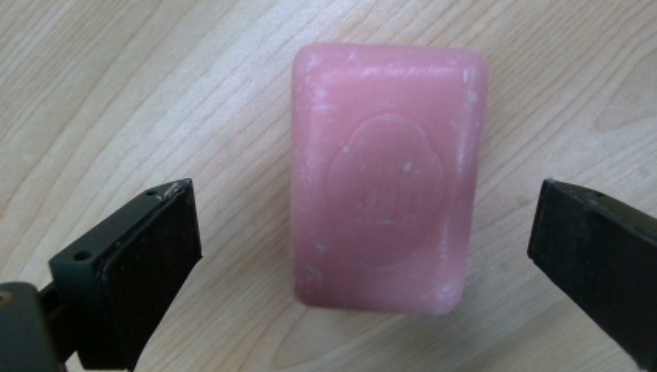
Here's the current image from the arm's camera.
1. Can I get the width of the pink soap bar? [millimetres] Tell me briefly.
The pink soap bar measures 49 millimetres across.
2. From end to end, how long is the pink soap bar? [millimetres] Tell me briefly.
The estimated length of the pink soap bar is 72 millimetres.
